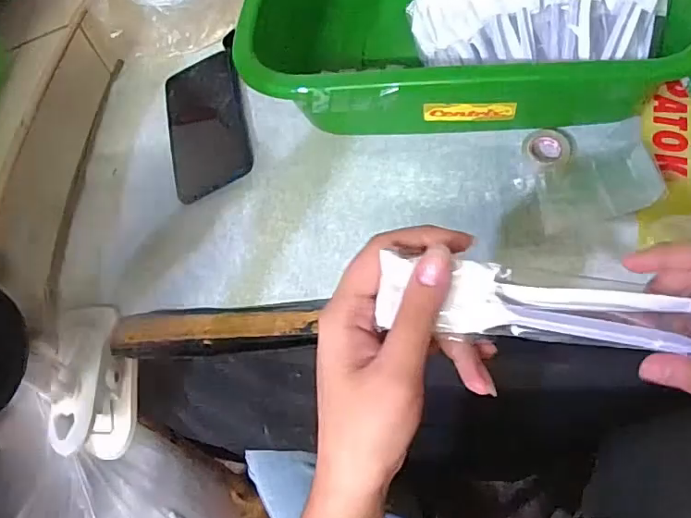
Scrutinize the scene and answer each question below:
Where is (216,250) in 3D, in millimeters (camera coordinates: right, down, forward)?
(-119, -10, 511)

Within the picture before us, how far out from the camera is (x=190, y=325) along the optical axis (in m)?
0.49

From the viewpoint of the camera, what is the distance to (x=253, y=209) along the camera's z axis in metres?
0.52

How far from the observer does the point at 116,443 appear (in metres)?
0.51

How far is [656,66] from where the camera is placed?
36.6 centimetres

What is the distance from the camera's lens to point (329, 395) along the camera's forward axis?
27.0 cm

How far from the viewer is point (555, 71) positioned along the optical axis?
406 mm

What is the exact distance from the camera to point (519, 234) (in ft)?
1.44

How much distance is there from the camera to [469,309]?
0.869ft

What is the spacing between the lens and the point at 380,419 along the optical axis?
0.26 m

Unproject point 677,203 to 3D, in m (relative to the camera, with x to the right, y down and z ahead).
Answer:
(0.272, -0.053, 0.415)
